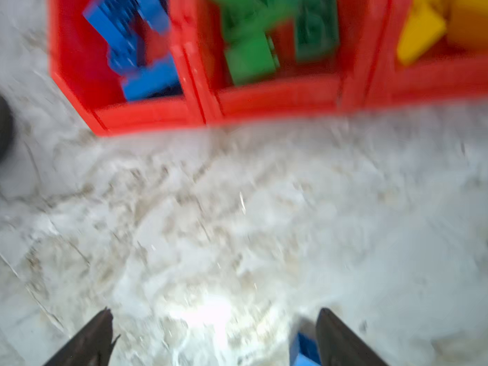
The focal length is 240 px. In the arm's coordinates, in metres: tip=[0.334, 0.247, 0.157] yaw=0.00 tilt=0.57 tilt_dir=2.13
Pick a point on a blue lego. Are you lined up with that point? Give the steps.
Blue lego: pixel (305, 358)
Going straight down, the gripper lands at: (259, 245)
Error right in the picture ~ 0.040 m
Error up in the picture ~ -0.076 m
Picture right, in the arm's axes = (cos(yaw), sin(yaw)) = (cos(0.00), sin(0.00)) = (1.000, 0.000)
Picture up, in the arm's axes = (-sin(yaw), cos(yaw)) = (0.000, 1.000)
Move = error right * picture right + error up * picture up = 0.040 * (1.000, 0.000) + (-0.076) * (0.000, 1.000) = (0.040, -0.076) m
Target = tip + move = (0.334, 0.247) + (0.040, -0.076) = (0.374, 0.171) m
Length of the move = sqrt(0.040**2 + (-0.076)**2) = 0.086 m
Lined up (within 0.02 m)? 0.086 >= 0.02, so no
